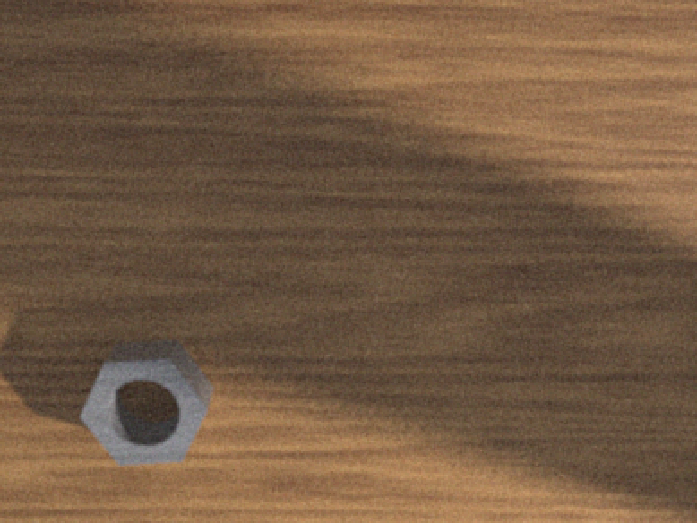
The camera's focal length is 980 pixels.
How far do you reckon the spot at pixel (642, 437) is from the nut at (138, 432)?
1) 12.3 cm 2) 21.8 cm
1)

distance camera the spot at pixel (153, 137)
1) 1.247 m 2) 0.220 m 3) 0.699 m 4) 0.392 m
2)

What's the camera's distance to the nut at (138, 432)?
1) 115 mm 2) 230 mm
2)

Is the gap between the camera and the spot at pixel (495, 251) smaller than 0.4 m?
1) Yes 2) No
1)

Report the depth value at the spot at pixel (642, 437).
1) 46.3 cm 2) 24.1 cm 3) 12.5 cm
2)

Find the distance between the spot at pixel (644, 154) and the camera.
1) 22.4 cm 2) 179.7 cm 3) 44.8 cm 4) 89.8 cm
1)

